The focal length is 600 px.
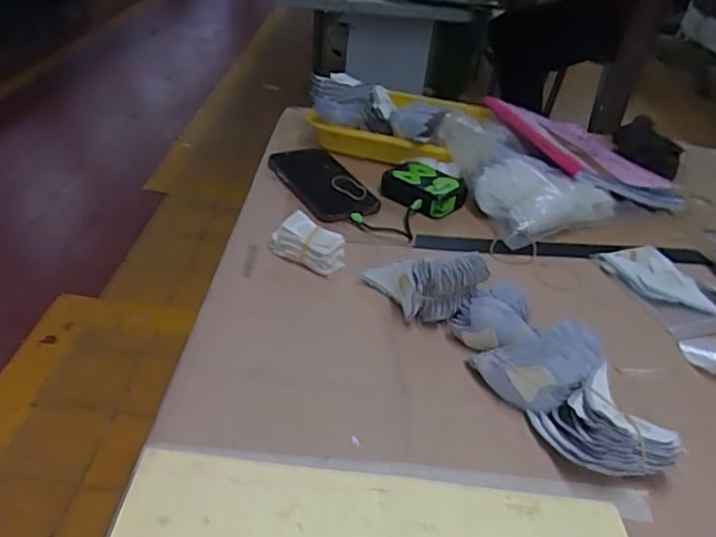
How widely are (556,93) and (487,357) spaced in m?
2.019

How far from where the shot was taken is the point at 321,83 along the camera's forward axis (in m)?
0.790

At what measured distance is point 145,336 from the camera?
1467mm

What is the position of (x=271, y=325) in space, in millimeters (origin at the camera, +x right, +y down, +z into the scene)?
(-75, 50, 519)

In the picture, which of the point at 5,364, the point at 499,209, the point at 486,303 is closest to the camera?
the point at 486,303

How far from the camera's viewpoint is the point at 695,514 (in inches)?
16.67

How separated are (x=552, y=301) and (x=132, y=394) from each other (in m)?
1.023

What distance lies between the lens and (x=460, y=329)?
527 millimetres

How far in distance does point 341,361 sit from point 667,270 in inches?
13.78

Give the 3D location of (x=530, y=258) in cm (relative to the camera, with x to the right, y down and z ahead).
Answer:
(18.1, -1.0, 65.1)

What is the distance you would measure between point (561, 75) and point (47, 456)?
1.927 m

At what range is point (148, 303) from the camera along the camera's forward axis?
158.2 centimetres

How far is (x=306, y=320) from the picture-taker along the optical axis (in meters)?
0.535

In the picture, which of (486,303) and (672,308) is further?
(672,308)

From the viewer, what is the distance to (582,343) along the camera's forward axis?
0.451m

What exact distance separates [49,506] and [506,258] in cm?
100.2

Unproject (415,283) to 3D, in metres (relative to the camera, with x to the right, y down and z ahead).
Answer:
(0.049, 0.013, 0.524)

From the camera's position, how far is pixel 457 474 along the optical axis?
1.382 feet

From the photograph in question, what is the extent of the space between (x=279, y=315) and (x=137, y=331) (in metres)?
1.066

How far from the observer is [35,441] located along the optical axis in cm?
122.0

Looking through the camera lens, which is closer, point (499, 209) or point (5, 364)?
point (499, 209)

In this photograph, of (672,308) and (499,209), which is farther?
(499,209)

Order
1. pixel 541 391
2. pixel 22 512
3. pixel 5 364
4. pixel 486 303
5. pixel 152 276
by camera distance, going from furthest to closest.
pixel 152 276 > pixel 5 364 > pixel 22 512 > pixel 486 303 > pixel 541 391
